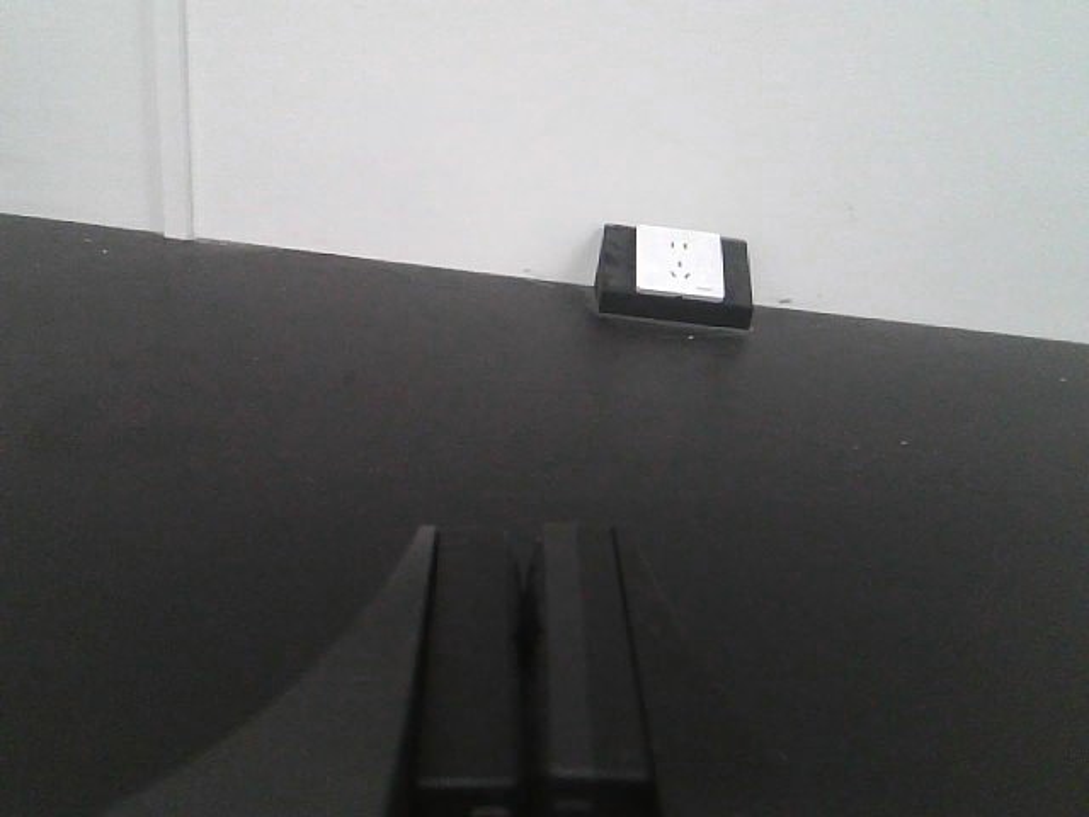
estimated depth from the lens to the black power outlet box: 0.792 m
